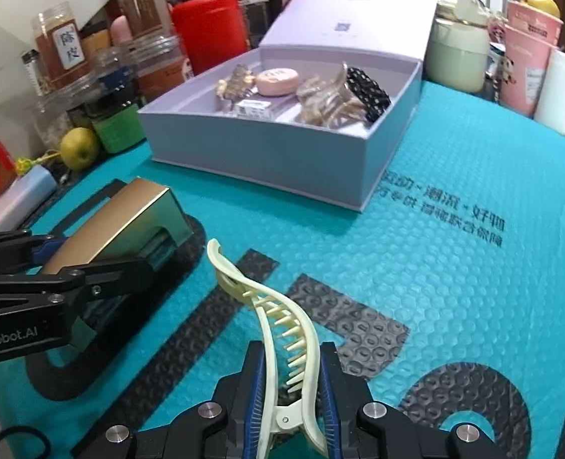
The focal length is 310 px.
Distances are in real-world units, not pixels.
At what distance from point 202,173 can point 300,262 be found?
0.444ft

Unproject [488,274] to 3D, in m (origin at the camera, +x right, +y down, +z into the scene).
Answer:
(0.129, 0.025, 0.161)

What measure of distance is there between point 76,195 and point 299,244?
26.3cm

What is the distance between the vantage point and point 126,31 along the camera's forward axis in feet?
1.104

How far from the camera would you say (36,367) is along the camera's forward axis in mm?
145

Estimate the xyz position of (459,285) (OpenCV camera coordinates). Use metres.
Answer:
(0.104, 0.031, 0.158)

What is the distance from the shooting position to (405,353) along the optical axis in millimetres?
136

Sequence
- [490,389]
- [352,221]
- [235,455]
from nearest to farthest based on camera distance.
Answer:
[235,455] → [490,389] → [352,221]

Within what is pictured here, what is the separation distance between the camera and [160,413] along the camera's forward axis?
12.7 cm

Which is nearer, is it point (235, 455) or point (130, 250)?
point (235, 455)

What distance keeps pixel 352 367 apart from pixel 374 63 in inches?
13.32

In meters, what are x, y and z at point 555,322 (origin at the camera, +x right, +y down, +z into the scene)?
(0.170, 0.051, 0.129)

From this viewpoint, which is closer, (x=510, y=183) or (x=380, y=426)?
(x=380, y=426)

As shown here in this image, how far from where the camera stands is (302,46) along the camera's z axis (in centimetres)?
35.6

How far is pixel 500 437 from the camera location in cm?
9.5

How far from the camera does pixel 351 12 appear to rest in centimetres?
34.5

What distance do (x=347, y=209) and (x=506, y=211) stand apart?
0.132m

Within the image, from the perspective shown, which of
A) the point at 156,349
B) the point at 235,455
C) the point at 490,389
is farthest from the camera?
the point at 156,349

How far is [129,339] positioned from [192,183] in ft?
0.475

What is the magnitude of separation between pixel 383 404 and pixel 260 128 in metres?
0.184

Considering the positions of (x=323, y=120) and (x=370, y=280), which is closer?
(x=370, y=280)

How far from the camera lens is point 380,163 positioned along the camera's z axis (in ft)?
0.730

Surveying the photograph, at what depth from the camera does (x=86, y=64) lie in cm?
30.6
